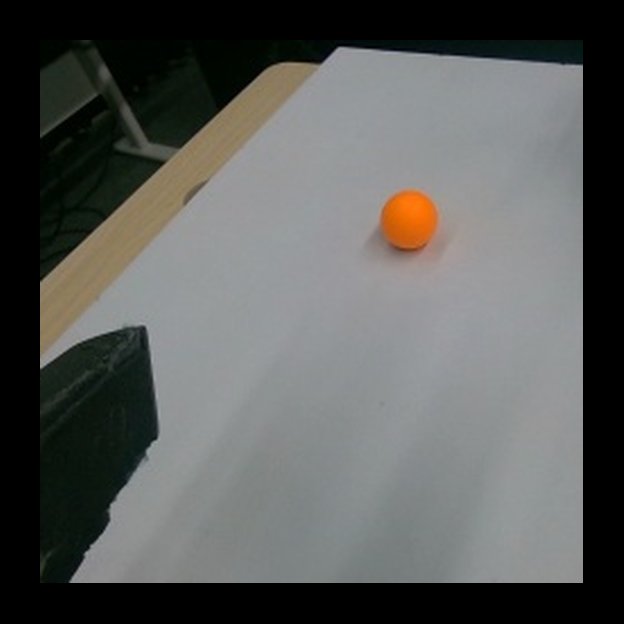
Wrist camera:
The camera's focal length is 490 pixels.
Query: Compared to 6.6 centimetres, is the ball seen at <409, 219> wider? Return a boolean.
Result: false
